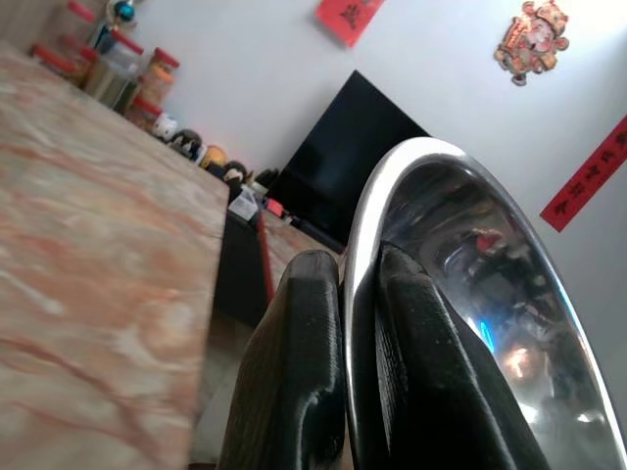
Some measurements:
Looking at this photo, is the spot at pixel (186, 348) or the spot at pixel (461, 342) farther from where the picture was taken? the spot at pixel (186, 348)
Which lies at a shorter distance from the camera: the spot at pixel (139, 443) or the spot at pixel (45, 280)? the spot at pixel (139, 443)
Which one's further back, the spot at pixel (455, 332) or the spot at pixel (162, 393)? the spot at pixel (162, 393)
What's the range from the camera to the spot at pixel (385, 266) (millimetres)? approximately 84 millimeters
